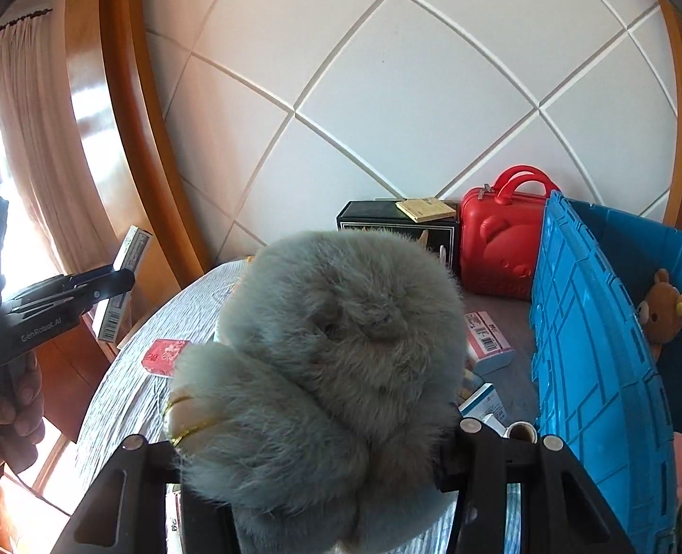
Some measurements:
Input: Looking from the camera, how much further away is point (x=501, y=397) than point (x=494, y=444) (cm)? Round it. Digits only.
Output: 35
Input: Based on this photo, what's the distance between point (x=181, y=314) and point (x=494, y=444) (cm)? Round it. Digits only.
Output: 87
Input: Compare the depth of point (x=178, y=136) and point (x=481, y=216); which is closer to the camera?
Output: point (x=481, y=216)
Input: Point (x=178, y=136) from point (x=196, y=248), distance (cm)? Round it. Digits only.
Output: 40
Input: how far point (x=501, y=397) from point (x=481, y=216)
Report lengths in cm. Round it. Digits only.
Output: 35
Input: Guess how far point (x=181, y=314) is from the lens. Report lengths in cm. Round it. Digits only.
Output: 76
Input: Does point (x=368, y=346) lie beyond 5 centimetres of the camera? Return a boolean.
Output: true
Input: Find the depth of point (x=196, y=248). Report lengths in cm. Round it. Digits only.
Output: 94
